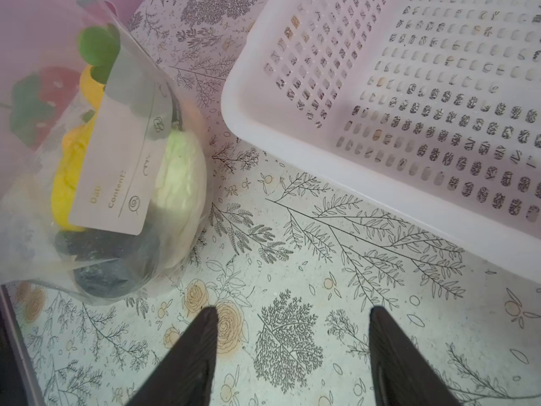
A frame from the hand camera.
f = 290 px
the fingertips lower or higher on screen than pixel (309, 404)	higher
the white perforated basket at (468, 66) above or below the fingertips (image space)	above
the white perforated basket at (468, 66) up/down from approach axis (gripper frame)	up: 0.046 metres
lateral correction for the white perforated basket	right
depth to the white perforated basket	0.240 metres
